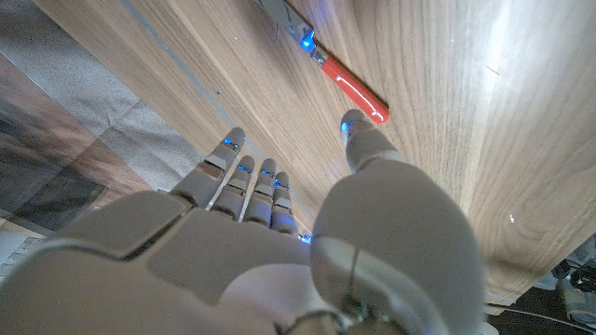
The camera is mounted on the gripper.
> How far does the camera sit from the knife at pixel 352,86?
20.3 centimetres
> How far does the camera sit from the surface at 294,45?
20.8 centimetres
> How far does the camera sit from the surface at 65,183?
42.3 centimetres
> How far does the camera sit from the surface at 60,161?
41.6 centimetres
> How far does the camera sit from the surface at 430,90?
18.5 centimetres
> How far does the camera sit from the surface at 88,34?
36.5 centimetres
